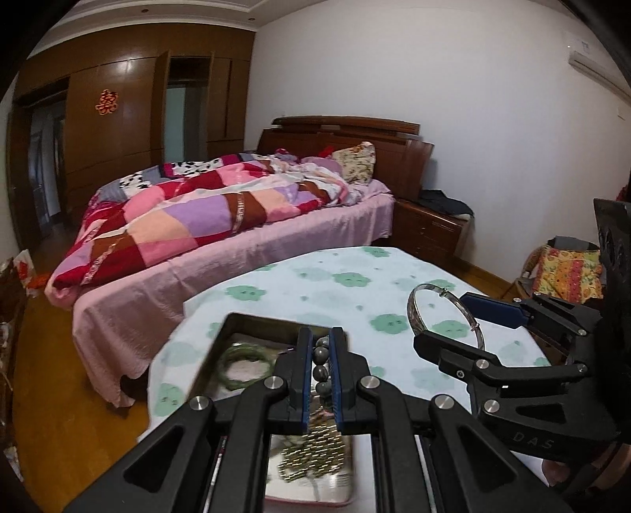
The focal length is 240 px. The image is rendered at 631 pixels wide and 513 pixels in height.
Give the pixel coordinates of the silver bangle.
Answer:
(417, 315)

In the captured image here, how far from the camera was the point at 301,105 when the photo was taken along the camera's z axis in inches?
89.72

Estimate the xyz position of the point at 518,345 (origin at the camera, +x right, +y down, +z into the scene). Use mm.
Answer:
(340, 125, 293)

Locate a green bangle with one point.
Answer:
(245,364)

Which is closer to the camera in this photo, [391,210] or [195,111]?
[391,210]

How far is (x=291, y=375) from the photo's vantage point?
8.2 centimetres

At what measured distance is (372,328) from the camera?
13.57 inches

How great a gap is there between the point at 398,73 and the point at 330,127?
2.806ft

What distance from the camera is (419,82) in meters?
1.40

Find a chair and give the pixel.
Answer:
[568,268]

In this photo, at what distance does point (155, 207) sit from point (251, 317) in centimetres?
81.7

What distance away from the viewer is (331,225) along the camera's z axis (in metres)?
1.22

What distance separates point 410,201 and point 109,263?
1.79m

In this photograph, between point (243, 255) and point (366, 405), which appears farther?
point (243, 255)

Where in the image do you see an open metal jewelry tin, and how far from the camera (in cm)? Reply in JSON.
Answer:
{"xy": [236, 322], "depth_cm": 28.5}

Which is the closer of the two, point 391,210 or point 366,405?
point 366,405

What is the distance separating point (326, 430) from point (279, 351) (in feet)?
0.41

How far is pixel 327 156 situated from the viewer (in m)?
1.87

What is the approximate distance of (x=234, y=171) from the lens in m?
1.21

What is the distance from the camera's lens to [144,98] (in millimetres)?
1767

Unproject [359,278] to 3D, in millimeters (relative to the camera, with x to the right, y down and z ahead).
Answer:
(76, 11, 448)
